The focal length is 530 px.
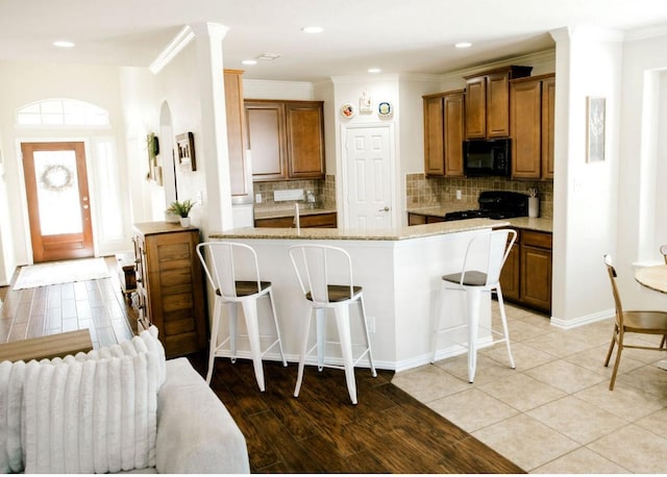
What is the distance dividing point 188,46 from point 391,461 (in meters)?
3.48

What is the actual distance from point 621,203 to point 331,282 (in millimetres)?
2910

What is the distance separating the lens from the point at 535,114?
5223 millimetres

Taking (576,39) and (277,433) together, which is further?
(576,39)

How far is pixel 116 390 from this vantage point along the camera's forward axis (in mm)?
2023

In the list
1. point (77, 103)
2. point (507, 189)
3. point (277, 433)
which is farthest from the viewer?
point (77, 103)

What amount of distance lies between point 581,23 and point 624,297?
250 cm

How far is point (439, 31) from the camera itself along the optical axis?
445cm

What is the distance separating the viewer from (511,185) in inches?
241

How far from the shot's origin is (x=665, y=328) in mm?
3416

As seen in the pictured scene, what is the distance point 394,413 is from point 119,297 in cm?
464

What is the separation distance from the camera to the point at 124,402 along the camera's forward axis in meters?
2.03

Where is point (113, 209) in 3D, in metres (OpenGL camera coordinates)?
(-4.05, 0.53, -9.80)

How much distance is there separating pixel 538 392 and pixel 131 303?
4679mm

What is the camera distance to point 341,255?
154 inches

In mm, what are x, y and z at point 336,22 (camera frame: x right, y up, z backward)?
(20, 1624, -4012)

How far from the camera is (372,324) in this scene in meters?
3.99

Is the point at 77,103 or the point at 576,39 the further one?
the point at 77,103

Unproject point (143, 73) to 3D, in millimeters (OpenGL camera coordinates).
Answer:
(-2401, 2085, -6742)

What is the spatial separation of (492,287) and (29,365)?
113 inches

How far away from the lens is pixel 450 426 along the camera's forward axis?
314 cm

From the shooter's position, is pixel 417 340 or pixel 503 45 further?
pixel 503 45

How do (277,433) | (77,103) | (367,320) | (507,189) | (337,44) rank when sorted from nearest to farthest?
1. (277,433)
2. (367,320)
3. (337,44)
4. (507,189)
5. (77,103)
